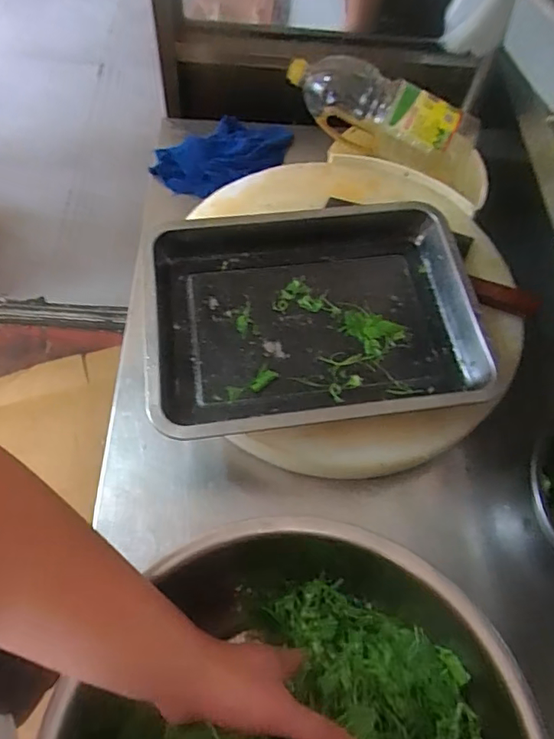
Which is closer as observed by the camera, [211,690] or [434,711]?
[211,690]

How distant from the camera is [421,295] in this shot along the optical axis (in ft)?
2.233

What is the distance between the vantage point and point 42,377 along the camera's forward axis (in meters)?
1.548

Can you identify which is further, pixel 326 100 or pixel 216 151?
pixel 216 151

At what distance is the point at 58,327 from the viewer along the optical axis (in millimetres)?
1667

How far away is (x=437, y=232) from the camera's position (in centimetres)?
68.0

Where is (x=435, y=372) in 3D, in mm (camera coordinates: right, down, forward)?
(189, 3, 629)

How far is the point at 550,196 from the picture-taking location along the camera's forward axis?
0.784 meters

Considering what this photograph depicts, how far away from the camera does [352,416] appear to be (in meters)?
0.552

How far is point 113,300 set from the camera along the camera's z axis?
171.2 centimetres

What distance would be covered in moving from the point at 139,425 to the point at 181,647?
31.8 centimetres

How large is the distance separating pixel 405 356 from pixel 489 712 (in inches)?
14.52

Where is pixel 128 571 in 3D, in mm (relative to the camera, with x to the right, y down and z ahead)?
(-108, 148, 383)

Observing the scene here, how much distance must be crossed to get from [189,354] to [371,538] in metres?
0.299

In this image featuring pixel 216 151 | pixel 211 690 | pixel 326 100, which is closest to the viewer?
pixel 211 690

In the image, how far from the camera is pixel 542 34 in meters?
0.682

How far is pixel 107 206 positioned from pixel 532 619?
173.2cm

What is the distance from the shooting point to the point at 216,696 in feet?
1.265

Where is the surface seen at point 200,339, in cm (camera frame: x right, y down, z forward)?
(-9.3, -3.7, 64.2)

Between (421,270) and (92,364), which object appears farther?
(92,364)

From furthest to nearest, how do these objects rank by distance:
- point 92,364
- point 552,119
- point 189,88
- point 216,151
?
1. point 92,364
2. point 189,88
3. point 216,151
4. point 552,119

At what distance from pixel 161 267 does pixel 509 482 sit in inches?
20.11

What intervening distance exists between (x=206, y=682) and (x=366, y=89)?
2.433ft
